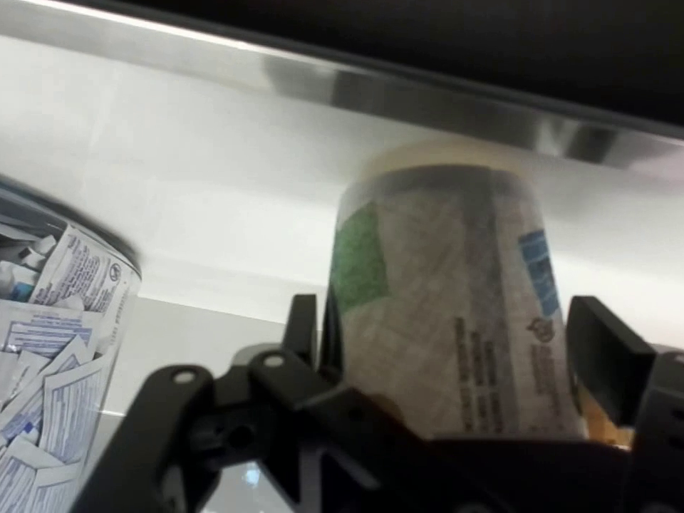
Depth estimate for pixel [126, 358], please.
1) 10.5 inches 2) 17.6 inches
Answer:
2
Estimate how far from the lens the cup near [439, 286] is.
1) 2.4 inches 2) 3.5 inches 3) 1.6 inches 4) 5.2 inches
Answer:
4
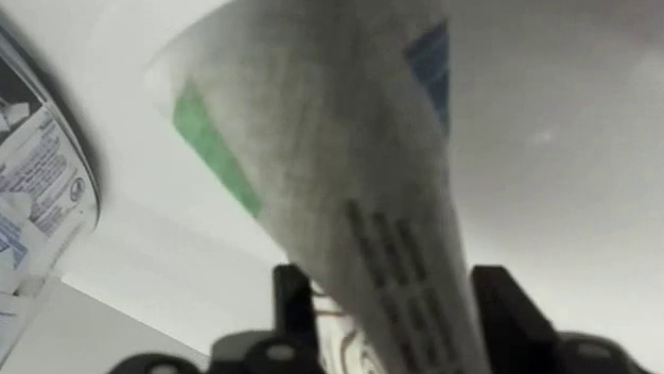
Depth estimate for the paper coffee cup near [321, 132], please.
1) 11.5 inches 2) 6.2 inches 3) 3.4 inches
Answer:
2
Estimate how far from the lens pixel [151, 350] is.
1) 29.6 inches 2) 49.3 inches 3) 17.8 inches
Answer:
3
